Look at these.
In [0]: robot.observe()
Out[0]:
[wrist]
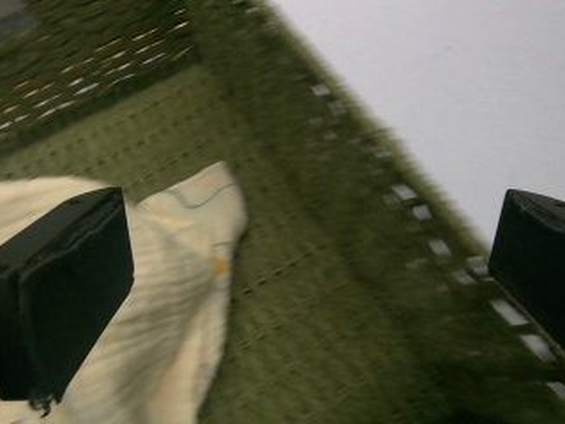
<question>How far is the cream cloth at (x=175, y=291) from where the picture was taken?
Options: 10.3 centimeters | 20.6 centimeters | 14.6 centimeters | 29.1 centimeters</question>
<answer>20.6 centimeters</answer>
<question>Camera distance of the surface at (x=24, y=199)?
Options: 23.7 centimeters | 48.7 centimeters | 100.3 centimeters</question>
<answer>23.7 centimeters</answer>
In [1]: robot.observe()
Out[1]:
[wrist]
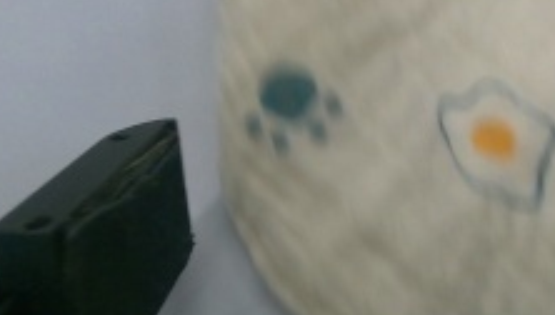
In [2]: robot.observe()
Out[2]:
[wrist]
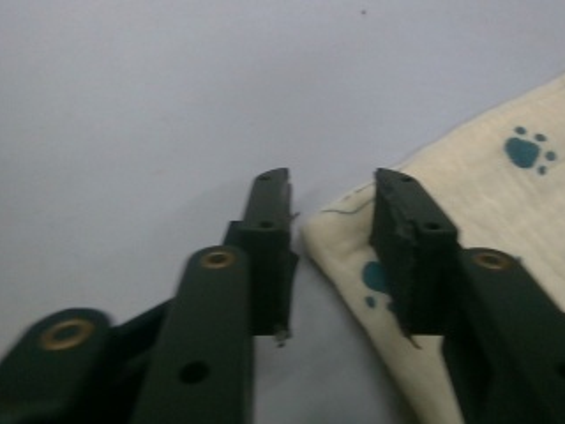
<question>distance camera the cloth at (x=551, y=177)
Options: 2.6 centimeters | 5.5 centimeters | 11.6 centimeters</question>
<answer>11.6 centimeters</answer>
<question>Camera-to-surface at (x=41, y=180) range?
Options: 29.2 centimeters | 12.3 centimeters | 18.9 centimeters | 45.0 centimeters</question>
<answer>12.3 centimeters</answer>
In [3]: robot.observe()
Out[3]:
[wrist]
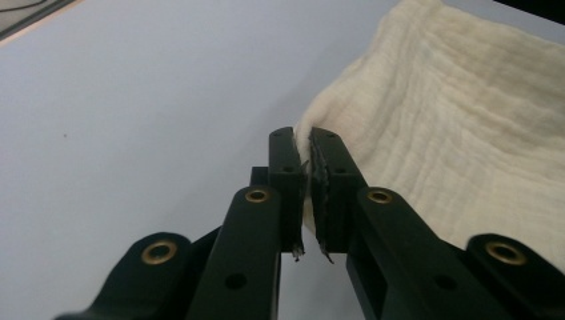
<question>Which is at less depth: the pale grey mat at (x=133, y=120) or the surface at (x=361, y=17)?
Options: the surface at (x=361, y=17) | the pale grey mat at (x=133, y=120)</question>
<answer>the pale grey mat at (x=133, y=120)</answer>
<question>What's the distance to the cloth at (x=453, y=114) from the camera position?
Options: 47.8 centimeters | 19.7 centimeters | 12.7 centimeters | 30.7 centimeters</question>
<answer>19.7 centimeters</answer>
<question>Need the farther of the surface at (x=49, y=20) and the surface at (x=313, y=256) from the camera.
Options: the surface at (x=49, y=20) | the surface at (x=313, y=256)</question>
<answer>the surface at (x=49, y=20)</answer>
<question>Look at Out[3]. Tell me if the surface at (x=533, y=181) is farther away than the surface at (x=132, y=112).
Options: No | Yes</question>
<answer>No</answer>
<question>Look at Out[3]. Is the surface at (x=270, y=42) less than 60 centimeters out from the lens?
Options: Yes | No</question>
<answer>Yes</answer>
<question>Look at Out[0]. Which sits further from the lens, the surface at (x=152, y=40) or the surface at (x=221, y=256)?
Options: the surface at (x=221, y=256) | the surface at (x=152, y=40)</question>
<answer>the surface at (x=152, y=40)</answer>
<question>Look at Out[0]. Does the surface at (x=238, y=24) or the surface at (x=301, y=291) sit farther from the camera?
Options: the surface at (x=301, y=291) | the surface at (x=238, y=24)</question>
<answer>the surface at (x=301, y=291)</answer>
